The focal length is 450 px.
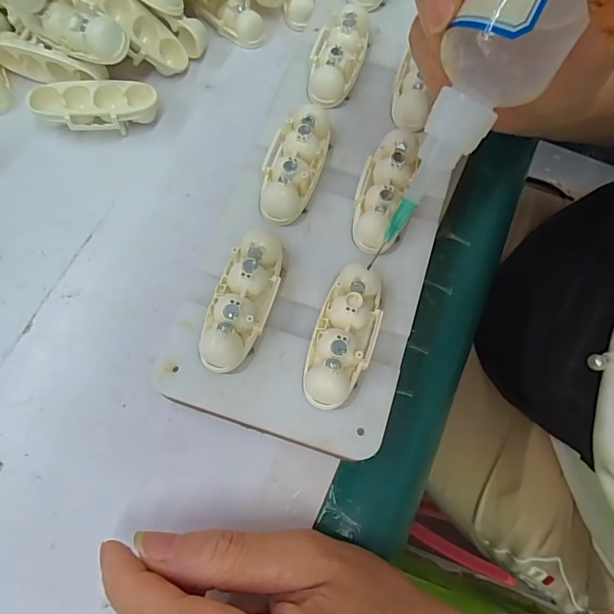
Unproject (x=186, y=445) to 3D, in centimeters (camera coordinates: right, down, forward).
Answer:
(-5.3, 6.0, 19.7)

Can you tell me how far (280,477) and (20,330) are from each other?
0.456 feet

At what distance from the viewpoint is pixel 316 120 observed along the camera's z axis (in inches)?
8.59

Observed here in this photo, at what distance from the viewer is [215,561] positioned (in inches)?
5.92

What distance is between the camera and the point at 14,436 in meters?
0.197

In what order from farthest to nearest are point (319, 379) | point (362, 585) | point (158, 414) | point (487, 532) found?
point (487, 532)
point (158, 414)
point (319, 379)
point (362, 585)

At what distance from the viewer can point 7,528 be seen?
18.4cm

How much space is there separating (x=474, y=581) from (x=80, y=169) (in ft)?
1.563

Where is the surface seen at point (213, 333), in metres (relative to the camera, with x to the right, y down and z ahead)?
(-0.038, 0.011, 0.183)

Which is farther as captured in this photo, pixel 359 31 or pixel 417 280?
pixel 359 31

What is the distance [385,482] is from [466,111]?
0.151 metres

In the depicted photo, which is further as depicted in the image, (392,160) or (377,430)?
(392,160)

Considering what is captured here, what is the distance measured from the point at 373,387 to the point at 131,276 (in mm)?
129

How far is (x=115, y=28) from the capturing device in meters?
0.219

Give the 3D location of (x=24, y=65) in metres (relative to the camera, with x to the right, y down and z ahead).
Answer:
(-0.157, -0.134, 0.252)

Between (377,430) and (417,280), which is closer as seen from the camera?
(377,430)

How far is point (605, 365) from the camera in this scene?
10.46 inches

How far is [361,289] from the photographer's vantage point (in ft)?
0.621

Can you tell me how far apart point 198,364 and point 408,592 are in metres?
0.117

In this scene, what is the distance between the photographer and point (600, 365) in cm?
26.7

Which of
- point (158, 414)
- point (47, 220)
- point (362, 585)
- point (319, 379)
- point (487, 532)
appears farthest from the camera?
point (487, 532)

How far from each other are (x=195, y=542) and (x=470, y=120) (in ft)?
0.558

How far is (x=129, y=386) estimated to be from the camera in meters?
0.205
